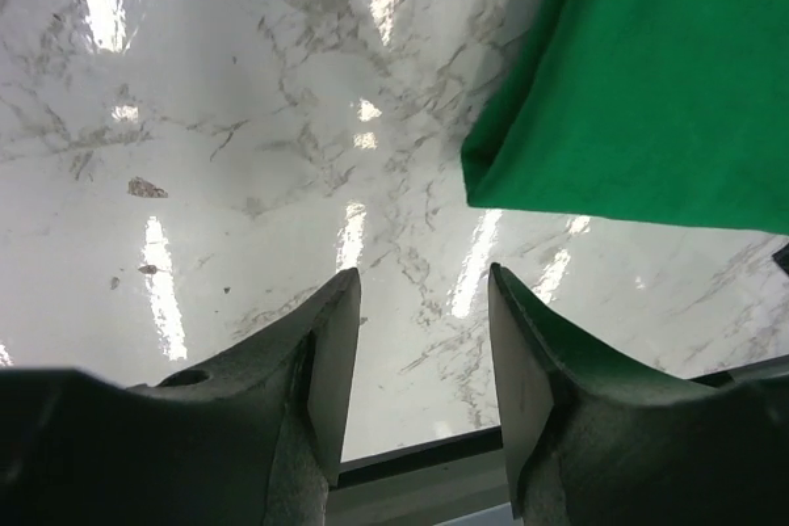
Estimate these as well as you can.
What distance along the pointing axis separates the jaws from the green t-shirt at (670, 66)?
The forward distance from the fingertips along the gripper's axis to the green t-shirt at (670, 66) is 51 mm.

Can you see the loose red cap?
No

